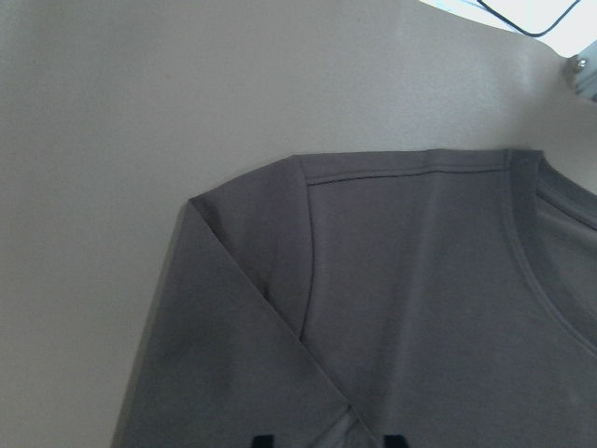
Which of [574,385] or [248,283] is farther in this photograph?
[574,385]

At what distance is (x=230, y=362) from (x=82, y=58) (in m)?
0.180

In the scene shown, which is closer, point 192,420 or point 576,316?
point 192,420

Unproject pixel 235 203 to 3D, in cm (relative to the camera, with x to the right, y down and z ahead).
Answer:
(-3.4, -1.3, 23.4)

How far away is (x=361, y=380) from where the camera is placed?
0.224m

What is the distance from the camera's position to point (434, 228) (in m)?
0.258

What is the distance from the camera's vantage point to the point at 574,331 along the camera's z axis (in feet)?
0.860

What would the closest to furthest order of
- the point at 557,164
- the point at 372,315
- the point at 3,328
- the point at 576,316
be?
1. the point at 3,328
2. the point at 372,315
3. the point at 576,316
4. the point at 557,164

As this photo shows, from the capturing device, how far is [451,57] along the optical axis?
29.5 centimetres

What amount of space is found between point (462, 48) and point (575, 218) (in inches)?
5.40

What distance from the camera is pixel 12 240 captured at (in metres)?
0.204

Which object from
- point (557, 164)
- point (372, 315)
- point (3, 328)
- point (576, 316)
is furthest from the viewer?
point (557, 164)

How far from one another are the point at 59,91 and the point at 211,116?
7.9 cm

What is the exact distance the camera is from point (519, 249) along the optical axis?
0.879ft

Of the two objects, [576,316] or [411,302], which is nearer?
[411,302]

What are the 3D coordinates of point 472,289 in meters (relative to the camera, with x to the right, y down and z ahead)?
(0.101, 0.037, 0.253)

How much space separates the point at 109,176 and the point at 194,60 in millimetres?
84

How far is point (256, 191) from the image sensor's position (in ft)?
0.781

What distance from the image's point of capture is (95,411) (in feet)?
0.635

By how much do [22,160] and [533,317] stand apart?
0.293 m

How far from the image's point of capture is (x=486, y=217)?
26.8cm

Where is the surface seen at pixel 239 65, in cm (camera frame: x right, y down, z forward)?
(-3.5, -9.5, 25.6)
